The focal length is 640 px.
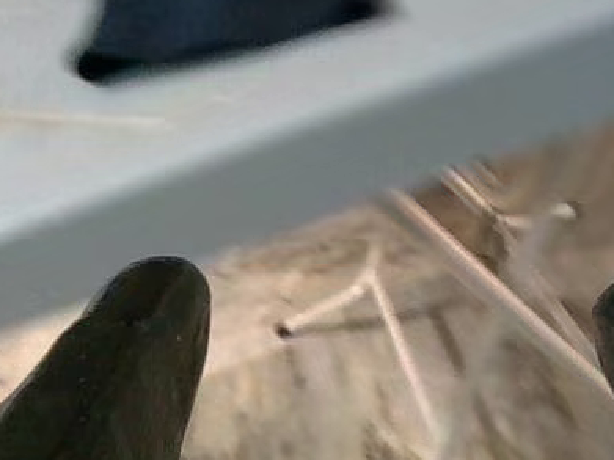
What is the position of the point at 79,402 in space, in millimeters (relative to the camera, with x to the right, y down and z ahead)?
(-22, 17, 65)

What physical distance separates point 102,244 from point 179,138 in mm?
42

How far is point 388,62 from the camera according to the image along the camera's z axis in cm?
20.3

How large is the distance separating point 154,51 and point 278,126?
0.078 meters

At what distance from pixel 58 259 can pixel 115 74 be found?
0.262 feet

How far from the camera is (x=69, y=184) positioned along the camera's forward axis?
20.4 cm

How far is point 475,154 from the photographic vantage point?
0.214 m

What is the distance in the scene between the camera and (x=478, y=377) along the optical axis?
654mm

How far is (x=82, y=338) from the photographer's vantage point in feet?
0.246

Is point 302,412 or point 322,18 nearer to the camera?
point 322,18

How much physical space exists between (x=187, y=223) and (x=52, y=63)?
11.8 centimetres

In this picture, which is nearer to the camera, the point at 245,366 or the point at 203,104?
the point at 203,104

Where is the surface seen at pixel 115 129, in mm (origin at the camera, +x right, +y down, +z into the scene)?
(-62, -33, 220)

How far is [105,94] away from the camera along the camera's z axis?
243 mm

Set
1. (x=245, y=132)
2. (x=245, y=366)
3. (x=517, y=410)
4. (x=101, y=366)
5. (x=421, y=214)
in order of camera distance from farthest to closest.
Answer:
(x=245, y=366), (x=517, y=410), (x=421, y=214), (x=245, y=132), (x=101, y=366)

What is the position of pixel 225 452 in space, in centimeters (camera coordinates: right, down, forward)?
(-12.8, 35.9, 102.1)

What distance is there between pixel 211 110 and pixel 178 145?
0.018 m

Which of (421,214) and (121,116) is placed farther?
(421,214)

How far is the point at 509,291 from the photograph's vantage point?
0.569m

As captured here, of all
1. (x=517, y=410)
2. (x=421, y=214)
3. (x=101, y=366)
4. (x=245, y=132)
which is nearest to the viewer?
(x=101, y=366)

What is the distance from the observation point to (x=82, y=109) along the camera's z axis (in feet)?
0.787

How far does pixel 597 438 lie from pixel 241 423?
558mm

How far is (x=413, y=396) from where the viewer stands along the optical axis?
97.4 cm
